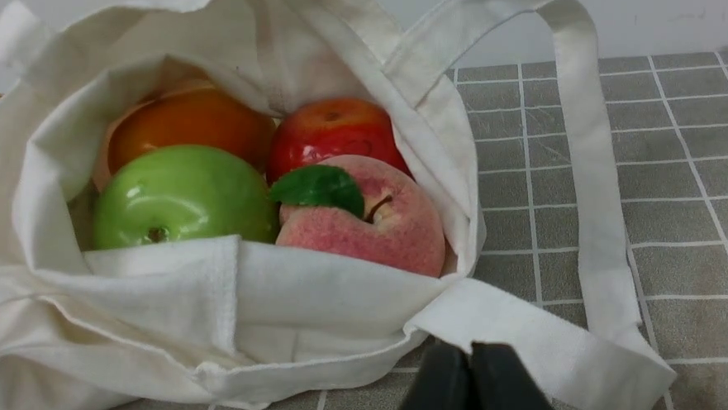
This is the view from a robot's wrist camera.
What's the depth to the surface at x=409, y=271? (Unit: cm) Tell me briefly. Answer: I'd say 30.5 cm.
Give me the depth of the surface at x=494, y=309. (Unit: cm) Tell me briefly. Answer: Approximately 26.0 cm.
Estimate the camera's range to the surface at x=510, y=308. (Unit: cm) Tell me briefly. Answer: Around 25.7 cm.
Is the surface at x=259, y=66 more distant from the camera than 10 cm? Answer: Yep
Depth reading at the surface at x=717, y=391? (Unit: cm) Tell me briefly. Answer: The surface at x=717, y=391 sits about 9.6 cm away.
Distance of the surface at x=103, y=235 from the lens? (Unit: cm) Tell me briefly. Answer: Maybe 30.6 cm.
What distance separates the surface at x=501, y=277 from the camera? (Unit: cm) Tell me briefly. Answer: The depth is 33.9 cm.
